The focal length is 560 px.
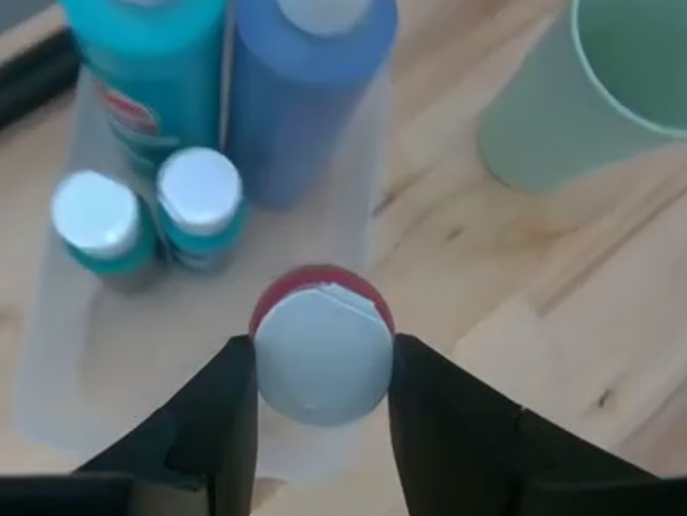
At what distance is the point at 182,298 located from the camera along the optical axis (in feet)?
0.890

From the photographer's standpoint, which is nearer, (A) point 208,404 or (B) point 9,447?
(A) point 208,404

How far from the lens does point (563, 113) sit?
243 mm

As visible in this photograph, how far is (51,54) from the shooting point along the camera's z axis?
0.866 feet

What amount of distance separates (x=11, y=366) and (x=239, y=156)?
14.8cm

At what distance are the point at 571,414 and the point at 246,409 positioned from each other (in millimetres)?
273

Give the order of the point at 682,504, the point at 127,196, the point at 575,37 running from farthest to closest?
the point at 575,37, the point at 127,196, the point at 682,504

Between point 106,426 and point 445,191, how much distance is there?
213mm

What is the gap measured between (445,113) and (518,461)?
28.2 centimetres

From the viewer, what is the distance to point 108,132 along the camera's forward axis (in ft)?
0.908

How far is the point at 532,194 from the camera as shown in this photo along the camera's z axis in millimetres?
327

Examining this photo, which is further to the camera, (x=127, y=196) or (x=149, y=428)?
(x=127, y=196)

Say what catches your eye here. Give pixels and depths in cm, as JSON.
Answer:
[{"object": "tall teal bottle", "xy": [146, 51], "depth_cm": 15.3}, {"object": "tall blue bottle", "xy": [301, 75], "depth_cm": 16.0}]

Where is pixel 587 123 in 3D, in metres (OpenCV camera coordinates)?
(0.097, -0.054, 0.237)

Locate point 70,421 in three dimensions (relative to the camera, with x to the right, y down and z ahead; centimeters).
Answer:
(-12.9, 7.7, 25.0)

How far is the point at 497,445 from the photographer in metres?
0.066

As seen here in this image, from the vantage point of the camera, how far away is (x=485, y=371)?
0.992 feet

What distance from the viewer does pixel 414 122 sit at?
31.8 cm
